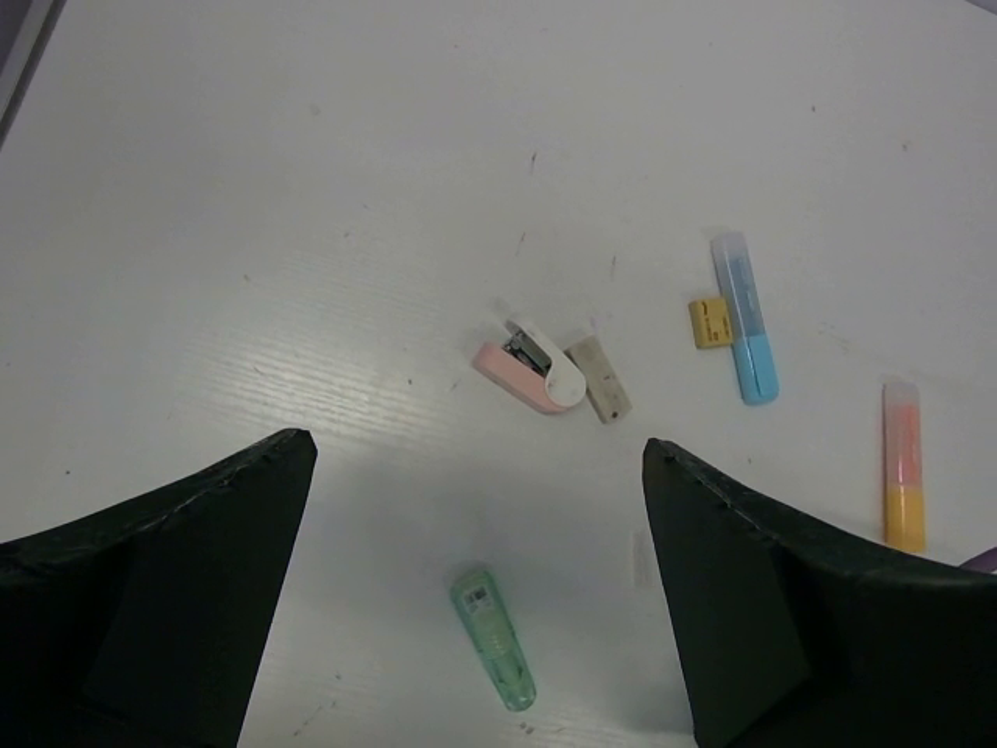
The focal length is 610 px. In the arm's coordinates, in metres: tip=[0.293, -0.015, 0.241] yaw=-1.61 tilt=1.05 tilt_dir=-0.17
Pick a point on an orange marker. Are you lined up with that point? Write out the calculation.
Orange marker: at (901, 401)
Going straight down, the gripper lands at: (410, 463)
Gap right in the image: about 0.342 m
Gap up in the image: about 0.045 m
Image right, in the arm's axes = (cos(yaw), sin(yaw)) = (cos(-1.61), sin(-1.61)) = (-0.039, -0.999)
Image up, in the arm's axes = (-sin(yaw), cos(yaw)) = (0.999, -0.039)
Move = gap right * image right + gap up * image up = 0.342 * (-0.039, -0.999) + 0.045 * (0.999, -0.039) = (0.032, -0.343) m
Goal = tip + move = (0.293, -0.015) + (0.032, -0.343) = (0.325, -0.358) m
Distance to move = sqrt(0.032^2 + (-0.343)^2) = 0.344 m
Lined up (within 0.02 m)? 0.344 >= 0.02, so no
